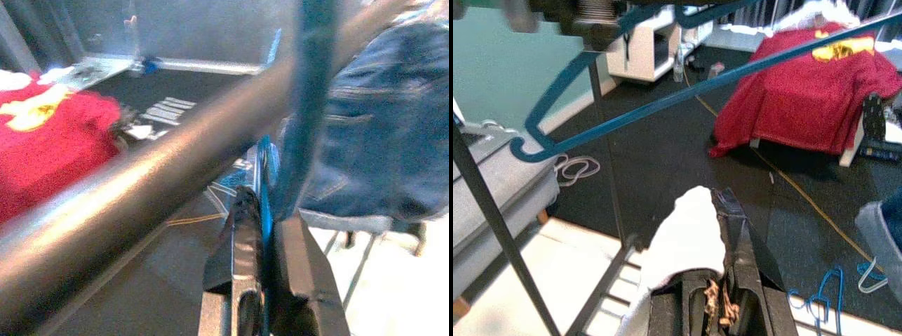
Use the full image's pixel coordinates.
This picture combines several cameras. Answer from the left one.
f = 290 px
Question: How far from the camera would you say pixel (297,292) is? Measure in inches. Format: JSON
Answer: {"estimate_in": 2.4}

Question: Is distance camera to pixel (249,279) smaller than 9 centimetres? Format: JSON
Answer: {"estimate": true}

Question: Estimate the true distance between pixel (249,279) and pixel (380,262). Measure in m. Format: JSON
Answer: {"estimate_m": 1.140}

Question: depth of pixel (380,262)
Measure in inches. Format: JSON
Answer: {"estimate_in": 39.9}

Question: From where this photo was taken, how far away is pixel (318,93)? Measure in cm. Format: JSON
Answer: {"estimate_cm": 7.0}

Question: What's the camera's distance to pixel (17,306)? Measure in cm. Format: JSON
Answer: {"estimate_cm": 10.2}

